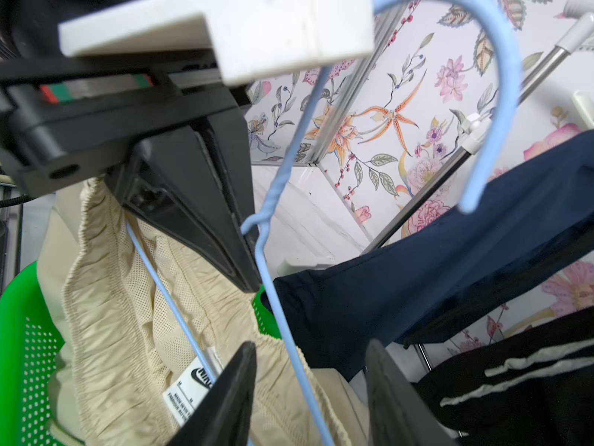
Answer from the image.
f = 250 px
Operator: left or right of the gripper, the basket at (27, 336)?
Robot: Left
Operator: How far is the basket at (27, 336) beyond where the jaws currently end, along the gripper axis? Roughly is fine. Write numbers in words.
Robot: One hundred six millimetres
